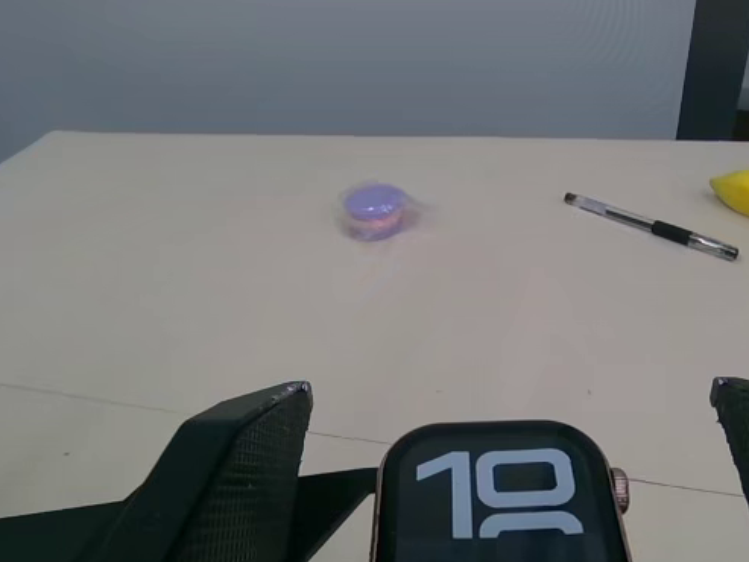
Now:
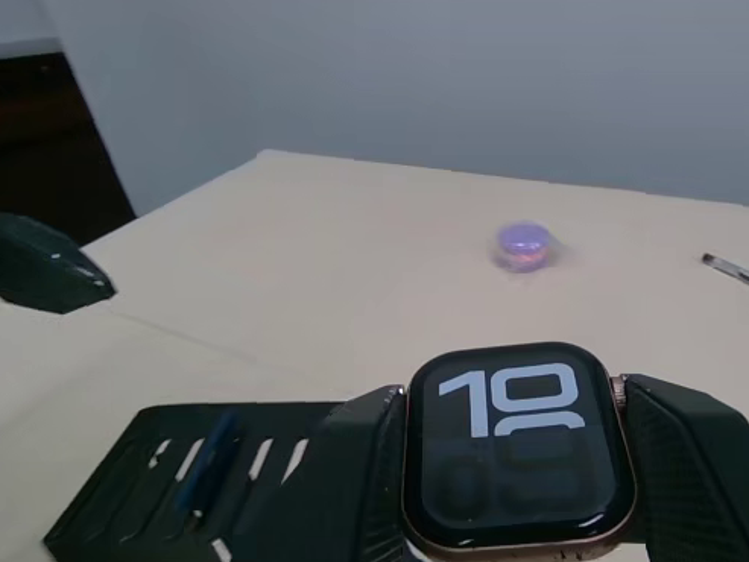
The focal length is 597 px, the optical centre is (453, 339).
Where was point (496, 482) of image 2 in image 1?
on the gripper
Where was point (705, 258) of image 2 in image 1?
[568, 198]
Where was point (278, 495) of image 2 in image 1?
on the gripper
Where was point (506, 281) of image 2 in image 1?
[361, 253]
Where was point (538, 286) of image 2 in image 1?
[398, 253]
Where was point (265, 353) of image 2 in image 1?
[76, 385]
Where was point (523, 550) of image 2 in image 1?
on the gripper
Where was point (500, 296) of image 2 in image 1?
[357, 271]
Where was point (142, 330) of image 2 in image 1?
out of view
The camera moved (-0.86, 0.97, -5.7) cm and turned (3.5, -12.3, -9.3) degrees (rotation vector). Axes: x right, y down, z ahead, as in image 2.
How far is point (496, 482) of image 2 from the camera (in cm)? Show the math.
In image 1: it moves with the camera, so can't triangulate
Depth by eye ≈ 8.9 cm
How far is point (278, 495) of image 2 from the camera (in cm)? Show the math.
In image 1: it moves with the camera, so can't triangulate
Depth by eye ≈ 6.7 cm
